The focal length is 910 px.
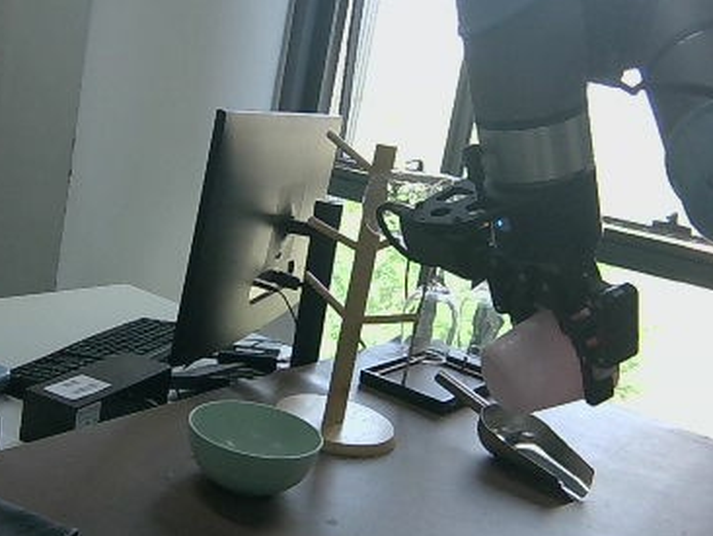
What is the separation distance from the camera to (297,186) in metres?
1.331

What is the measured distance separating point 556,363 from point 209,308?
580 mm

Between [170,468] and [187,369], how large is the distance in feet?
1.692

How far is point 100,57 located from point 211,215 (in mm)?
1595

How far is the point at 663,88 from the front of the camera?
1.886 ft

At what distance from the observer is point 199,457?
84.9 cm

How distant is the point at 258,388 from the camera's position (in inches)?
45.61

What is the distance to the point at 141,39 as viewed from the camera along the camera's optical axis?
8.489ft

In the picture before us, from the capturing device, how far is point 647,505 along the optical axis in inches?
41.22

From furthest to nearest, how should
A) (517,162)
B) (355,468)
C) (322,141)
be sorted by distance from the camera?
1. (322,141)
2. (355,468)
3. (517,162)

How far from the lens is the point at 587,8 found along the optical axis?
1.962ft

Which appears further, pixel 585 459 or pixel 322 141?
pixel 322 141

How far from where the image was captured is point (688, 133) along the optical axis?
559 millimetres

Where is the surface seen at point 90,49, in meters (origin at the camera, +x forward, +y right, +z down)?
(2.417, -0.728, -0.600)

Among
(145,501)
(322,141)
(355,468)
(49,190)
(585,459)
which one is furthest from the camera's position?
(49,190)

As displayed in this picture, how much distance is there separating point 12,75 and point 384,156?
6.097ft

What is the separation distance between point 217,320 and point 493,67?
0.657 metres

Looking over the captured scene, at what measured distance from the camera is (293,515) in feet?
2.773

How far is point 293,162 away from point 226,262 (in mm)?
218

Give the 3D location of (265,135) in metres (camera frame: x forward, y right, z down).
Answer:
(1.161, -0.117, -0.171)

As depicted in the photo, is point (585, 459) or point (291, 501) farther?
point (585, 459)

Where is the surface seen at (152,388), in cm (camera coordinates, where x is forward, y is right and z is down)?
(123.3, -28.1, 16.7)
